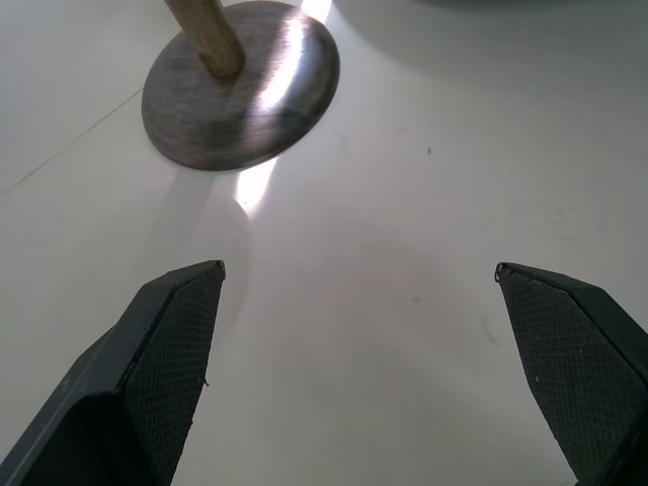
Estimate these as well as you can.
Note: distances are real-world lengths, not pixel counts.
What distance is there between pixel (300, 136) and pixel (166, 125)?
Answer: Close to 8.6cm.
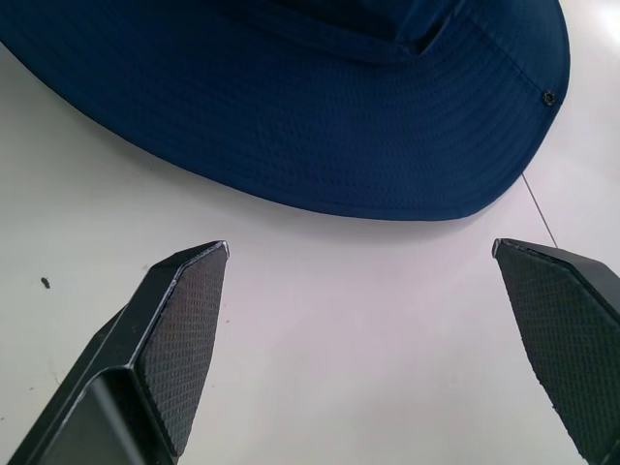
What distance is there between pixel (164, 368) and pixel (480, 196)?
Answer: Close to 18.1cm.
